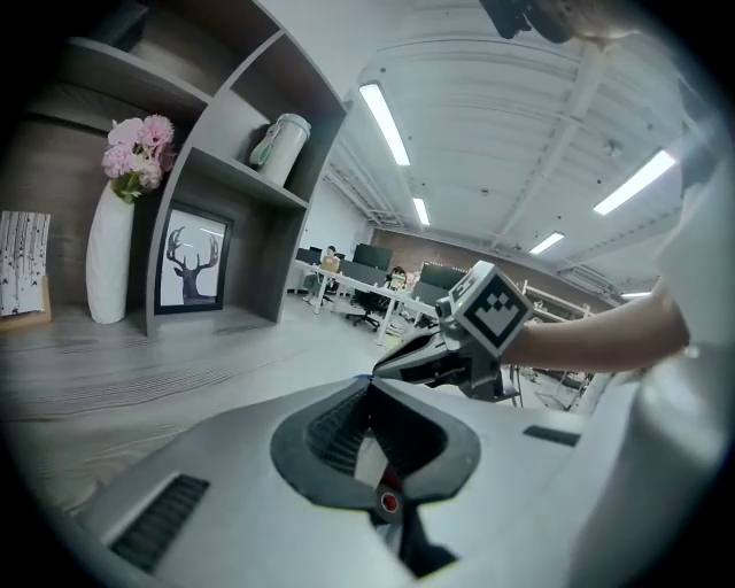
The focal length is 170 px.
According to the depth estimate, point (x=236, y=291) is 1.2ft from the camera.
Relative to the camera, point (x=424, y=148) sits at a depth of 6.5ft.
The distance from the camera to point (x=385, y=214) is 14.6ft.
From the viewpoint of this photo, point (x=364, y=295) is 10.1ft away.
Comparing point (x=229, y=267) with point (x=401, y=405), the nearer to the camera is point (x=401, y=405).
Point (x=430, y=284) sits 7.1ft from the camera.
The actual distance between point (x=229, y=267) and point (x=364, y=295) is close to 9.1ft.
